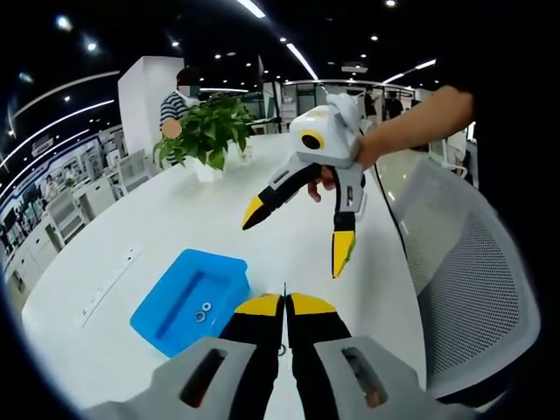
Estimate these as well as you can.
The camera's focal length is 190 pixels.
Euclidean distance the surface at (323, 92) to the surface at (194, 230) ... 625.4cm
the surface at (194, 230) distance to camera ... 41.6cm
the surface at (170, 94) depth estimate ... 110.4cm
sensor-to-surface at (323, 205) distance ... 46.5cm
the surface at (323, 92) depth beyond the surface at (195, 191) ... 442.5cm
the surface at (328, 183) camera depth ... 26.6cm
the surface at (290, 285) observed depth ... 26.8cm
